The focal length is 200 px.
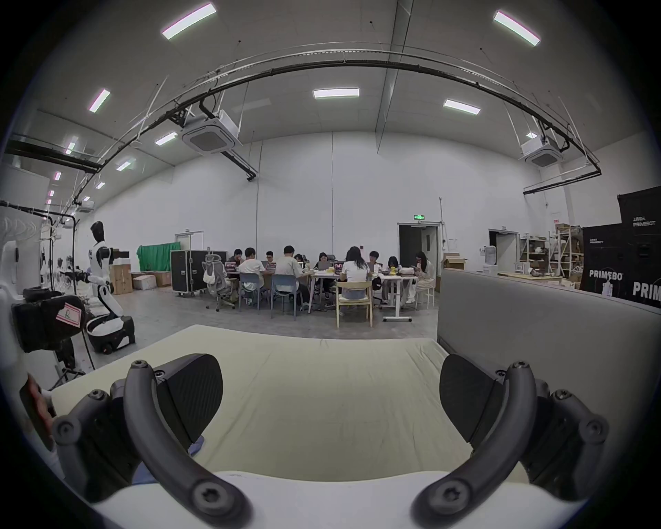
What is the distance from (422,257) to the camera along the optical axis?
146.05 inches

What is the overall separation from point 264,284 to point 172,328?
194.6 centimetres

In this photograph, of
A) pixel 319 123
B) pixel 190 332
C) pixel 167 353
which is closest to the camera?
pixel 167 353

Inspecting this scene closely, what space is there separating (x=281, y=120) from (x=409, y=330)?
21.620ft

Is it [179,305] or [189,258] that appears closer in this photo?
[179,305]

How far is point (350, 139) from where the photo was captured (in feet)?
19.093

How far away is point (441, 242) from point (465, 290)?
5.790 meters

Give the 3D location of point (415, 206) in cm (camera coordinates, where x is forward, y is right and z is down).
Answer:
(579.4, 276.5, -190.7)

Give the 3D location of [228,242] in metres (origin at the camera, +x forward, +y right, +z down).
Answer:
(6.319, -3.621, -0.804)

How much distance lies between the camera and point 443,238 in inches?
227.27

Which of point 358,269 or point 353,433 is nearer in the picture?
point 353,433

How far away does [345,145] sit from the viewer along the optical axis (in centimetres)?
584.6

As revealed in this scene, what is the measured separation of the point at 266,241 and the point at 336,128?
4.540 metres

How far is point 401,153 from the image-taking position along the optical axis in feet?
18.739

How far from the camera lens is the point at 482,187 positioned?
5.518m

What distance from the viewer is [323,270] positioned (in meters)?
4.465

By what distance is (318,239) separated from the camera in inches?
238.77

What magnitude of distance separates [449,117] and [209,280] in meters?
7.872

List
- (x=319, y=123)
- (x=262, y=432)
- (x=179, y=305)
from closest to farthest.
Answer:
(x=262, y=432), (x=179, y=305), (x=319, y=123)

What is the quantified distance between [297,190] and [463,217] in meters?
5.759

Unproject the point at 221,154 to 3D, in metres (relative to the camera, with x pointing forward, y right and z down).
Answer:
(6.180, -4.295, -4.349)

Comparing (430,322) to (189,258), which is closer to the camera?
(430,322)

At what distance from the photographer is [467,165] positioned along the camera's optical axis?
5.505 metres
